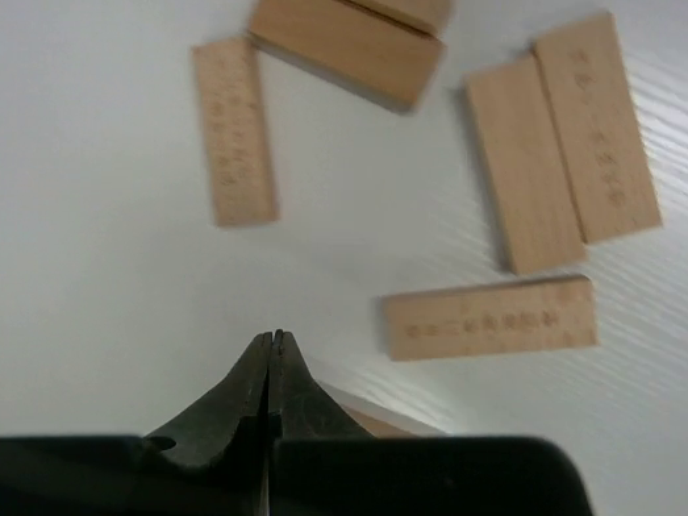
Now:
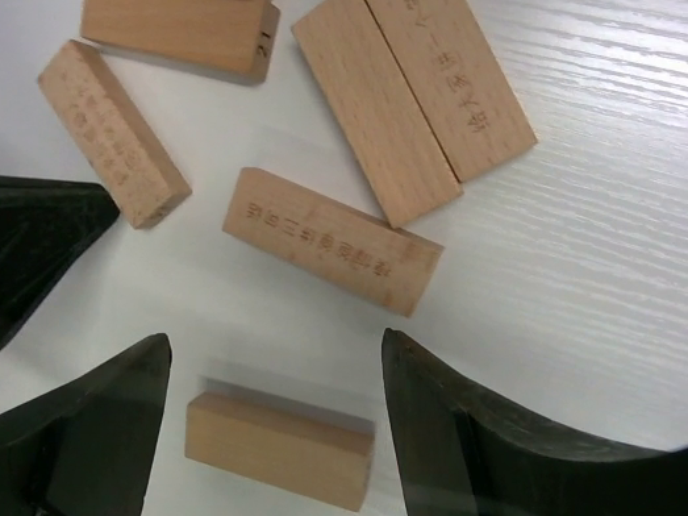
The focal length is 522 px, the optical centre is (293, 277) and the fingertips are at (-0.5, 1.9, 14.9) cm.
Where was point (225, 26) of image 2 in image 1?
[398, 57]
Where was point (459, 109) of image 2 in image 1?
[601, 183]
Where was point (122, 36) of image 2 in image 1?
[289, 39]
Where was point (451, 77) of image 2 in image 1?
[601, 154]
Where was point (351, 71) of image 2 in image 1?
[512, 129]
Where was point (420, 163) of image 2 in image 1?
[554, 222]
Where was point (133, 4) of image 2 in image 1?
[308, 13]
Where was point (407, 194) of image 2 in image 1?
[537, 247]
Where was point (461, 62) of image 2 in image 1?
[613, 144]
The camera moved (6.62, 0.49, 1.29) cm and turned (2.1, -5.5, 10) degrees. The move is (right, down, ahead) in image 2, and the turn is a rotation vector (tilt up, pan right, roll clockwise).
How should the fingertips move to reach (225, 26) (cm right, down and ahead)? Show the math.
Match in image 1: (398, 57)
Lens distortion: small
With the camera's turn undone = (398, 57) rotated by (-2.1, 5.5, -10) degrees = (410, 56)
Disparity in x = 410 - 225 = 185 px
Pixels from centre = 410 - 293 = 117 px
Depth = (focal length · move right - pixels from centre · move ahead) / disparity = (522 · 6.62 - 117 · 1.29) / 185 = (3455.64 - 150.93) / 185 = 3304.71 / 185 = 17.9 cm
Right of the camera = (x - centre x) · depth / focal length = (225 - 293) · 17.9 / 522 = -2.3 cm
Down from the camera = (y - centre y) · depth / focal length = (26 - 277) · 17.9 / 522 = -8.6 cm
From the fingertips = (right, down, depth) - fingertips = (-2.3, -8.6, 17.9) - (-0.5, 1.9, 14.9) = (-1.8, -10.5, 3.0) cm
Between the fingers? no
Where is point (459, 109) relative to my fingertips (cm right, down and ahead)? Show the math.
Match in image 1: (601, 183)
Lens distortion: small
With the camera's turn undone = (601, 183) rotated by (-2.1, 5.5, -10) degrees = (649, 138)
Disparity in x = 649 - 459 = 190 px
Pixels from centre = 649 - 293 = 356 px
Depth = (focal length · move right - pixels from centre · move ahead) / disparity = (522 · 6.62 - 356 · 1.29) / 190 = (3455.64 - 459.24) / 190 = 2996.4 / 190 = 15.8 cm
Right of the camera = (x - centre x) · depth / focal length = (459 - 293) · 15.8 / 522 = 5.0 cm
Down from the camera = (y - centre y) · depth / focal length = (109 - 277) · 15.8 / 522 = -5.1 cm
From the fingertips = (right, down, depth) - fingertips = (5.0, -5.1, 15.8) - (-0.5, 1.9, 14.9) = (5.5, -7.0, 0.9) cm
Between the fingers? no
